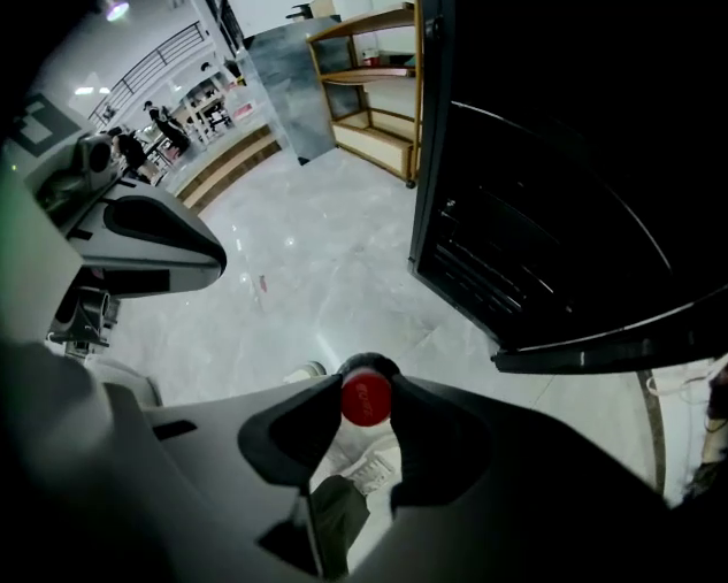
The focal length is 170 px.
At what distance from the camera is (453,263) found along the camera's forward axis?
42.2 centimetres

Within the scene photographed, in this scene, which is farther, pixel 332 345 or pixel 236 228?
pixel 236 228

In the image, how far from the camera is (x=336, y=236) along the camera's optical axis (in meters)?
0.70

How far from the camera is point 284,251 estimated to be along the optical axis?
725 mm

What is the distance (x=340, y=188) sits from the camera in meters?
0.82

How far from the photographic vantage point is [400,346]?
505mm

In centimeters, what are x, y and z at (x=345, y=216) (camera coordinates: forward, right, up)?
(73.2, -8.1, 33.0)

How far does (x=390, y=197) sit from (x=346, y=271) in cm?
41.6

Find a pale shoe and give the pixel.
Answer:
[364, 470]

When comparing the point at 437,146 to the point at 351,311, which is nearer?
the point at 437,146

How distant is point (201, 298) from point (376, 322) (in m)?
0.94

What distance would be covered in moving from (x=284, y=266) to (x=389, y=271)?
1.424ft

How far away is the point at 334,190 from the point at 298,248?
0.38 metres

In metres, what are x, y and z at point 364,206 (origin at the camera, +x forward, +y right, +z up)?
(0.737, 0.000, 0.382)

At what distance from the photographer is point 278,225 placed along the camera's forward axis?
79.8cm

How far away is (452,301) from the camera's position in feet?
1.57

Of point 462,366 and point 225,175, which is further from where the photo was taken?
point 225,175

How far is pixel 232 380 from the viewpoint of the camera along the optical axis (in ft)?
1.83
